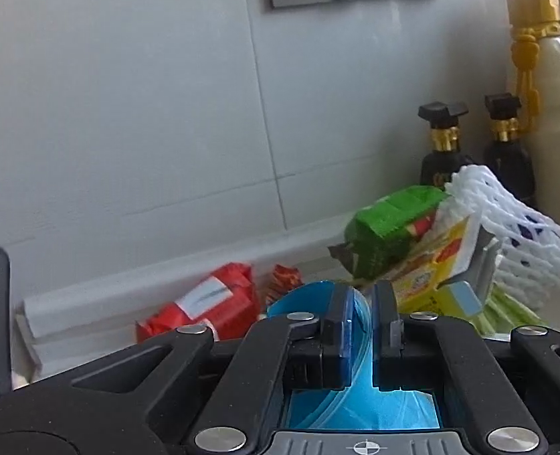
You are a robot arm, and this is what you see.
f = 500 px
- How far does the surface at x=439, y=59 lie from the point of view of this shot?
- 44.5 centimetres
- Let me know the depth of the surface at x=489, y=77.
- 46.3 centimetres
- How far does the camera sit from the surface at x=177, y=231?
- 42.6 centimetres
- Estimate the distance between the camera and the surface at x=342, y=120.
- 43.7 centimetres
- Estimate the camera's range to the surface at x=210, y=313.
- 36.3 centimetres
